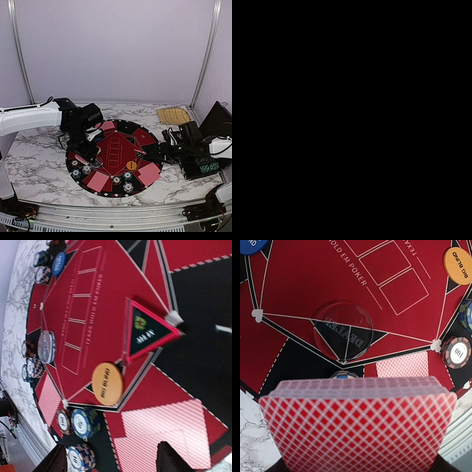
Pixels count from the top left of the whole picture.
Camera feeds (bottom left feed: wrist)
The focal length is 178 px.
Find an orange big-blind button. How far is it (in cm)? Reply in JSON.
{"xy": [107, 383], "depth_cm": 19.7}
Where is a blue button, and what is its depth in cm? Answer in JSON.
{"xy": [58, 263], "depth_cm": 28.6}
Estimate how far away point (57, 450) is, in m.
0.08
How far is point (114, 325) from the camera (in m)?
0.20
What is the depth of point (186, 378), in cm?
13.7
